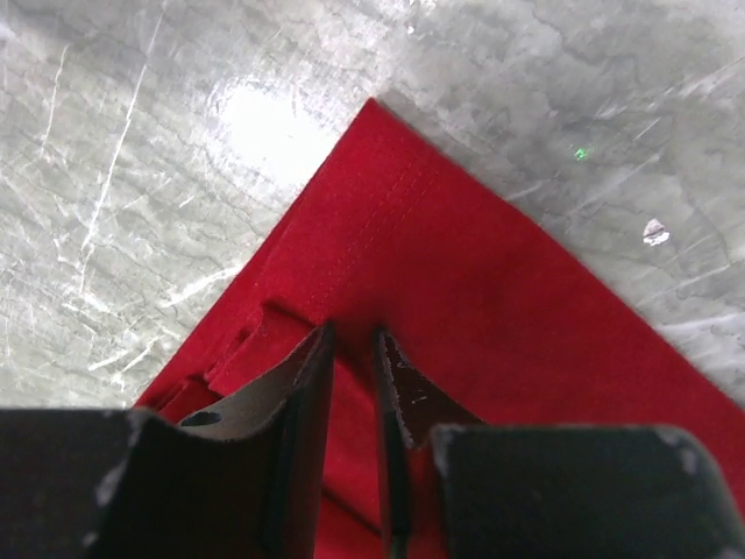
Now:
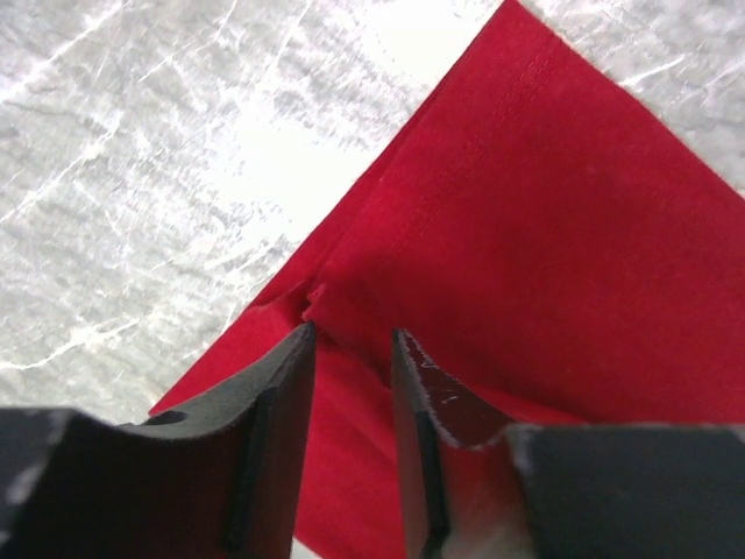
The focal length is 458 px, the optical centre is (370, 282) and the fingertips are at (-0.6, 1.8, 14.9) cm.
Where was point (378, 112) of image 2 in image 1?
[224, 232]
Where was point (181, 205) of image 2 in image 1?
[50, 313]
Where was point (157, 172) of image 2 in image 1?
[18, 282]
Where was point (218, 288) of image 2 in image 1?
[105, 387]
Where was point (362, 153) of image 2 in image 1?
[216, 270]
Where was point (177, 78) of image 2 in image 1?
[12, 193]
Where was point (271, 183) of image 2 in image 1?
[133, 296]
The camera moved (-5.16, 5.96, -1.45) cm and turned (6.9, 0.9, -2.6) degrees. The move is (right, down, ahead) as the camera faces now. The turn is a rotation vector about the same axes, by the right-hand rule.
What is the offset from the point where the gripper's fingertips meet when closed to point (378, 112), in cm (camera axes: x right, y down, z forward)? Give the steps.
Match in image 1: (224, 232)
Lens distortion: small
Corrected for the turn = (224, 232) rotated by (-6.9, -0.9, 2.6) degrees = (218, 281)
Shift in y = 281 - 112 = 169 px
Pixels from centre = 281 - 282 = -1 px
Depth = (focal length * move down - pixels from centre * move ahead) / shift = (458 * 5.96 - (-1) * (-1.45)) / 169 = (2729.68 - 1.45) / 169 = 2728.23 / 169 = 16.1 cm
Right of the camera = (x - centre x) * depth / focal length = (378 - 370) * 16.1 / 458 = 0.3 cm
Down from the camera = (y - centre y) * depth / focal length = (112 - 282) * 16.1 / 458 = -6.0 cm
From the fingertips = (right, down, depth) - fingertips = (0.3, -6.0, 16.1) - (-0.6, 1.8, 14.9) = (0.9, -7.8, 1.2) cm
Between the fingers? no
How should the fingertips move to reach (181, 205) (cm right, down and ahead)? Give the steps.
Match in image 1: (50, 313)
Lens distortion: small
Corrected for the turn = (50, 313) rotated by (-6.9, -0.9, 2.6) degrees = (32, 355)
Shift in y = 355 - 205 = 150 px
Pixels from centre = 355 - 282 = 73 px
Depth = (focal length * move down - pixels from centre * move ahead) / shift = (458 * 5.96 - 73 * (-1.45)) / 150 = (2729.68 - (-105.85)) / 150 = 2835.53 / 150 = 18.9 cm
Right of the camera = (x - centre x) * depth / focal length = (181 - 370) * 18.9 / 458 = -7.8 cm
Down from the camera = (y - centre y) * depth / focal length = (205 - 282) * 18.9 / 458 = -3.2 cm
From the fingertips = (right, down, depth) - fingertips = (-7.8, -3.2, 18.9) - (-0.6, 1.8, 14.9) = (-7.2, -5.0, 4.0) cm
Between the fingers? no
